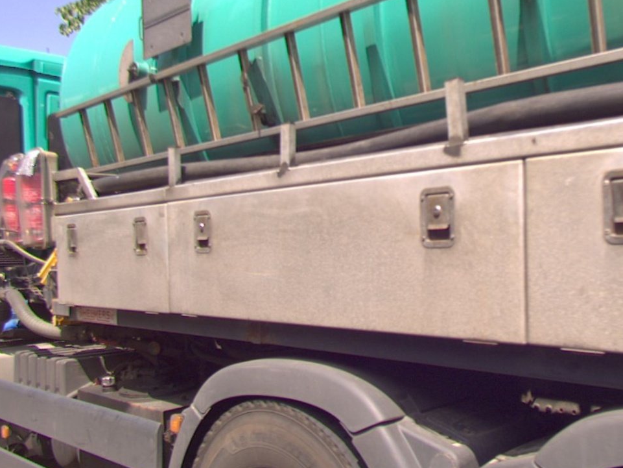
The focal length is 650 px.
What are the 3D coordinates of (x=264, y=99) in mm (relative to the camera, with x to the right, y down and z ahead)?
(-176, -516, 2641)

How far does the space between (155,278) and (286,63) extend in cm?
92

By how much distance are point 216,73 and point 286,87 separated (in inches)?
15.3

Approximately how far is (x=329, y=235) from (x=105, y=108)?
7.59ft

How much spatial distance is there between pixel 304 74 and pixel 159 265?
0.83 m

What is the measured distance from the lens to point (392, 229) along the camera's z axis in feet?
4.77

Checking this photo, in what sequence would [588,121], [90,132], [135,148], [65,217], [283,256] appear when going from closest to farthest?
[588,121]
[283,256]
[135,148]
[65,217]
[90,132]

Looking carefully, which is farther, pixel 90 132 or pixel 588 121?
pixel 90 132

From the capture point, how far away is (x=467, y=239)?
5.07 feet

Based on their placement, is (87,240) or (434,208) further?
(87,240)

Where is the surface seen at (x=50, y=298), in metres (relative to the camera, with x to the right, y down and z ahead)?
(-1.31, 0.32, 3.57)

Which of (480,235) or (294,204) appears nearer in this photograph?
(480,235)

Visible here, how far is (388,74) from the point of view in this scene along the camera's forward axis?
1.98m

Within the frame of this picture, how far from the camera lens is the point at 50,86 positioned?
15.3 ft

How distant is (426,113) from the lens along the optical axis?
6.92 ft

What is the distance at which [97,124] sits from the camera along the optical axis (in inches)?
167

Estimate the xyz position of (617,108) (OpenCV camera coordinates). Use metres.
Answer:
(0.56, -0.22, 1.11)

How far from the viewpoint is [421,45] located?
6.71ft

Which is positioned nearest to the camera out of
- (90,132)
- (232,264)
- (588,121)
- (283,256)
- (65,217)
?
(588,121)

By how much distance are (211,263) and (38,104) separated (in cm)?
283

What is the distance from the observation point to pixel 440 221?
1.70 metres

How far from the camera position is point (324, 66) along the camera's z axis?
2.26m

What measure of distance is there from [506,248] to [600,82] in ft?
1.66
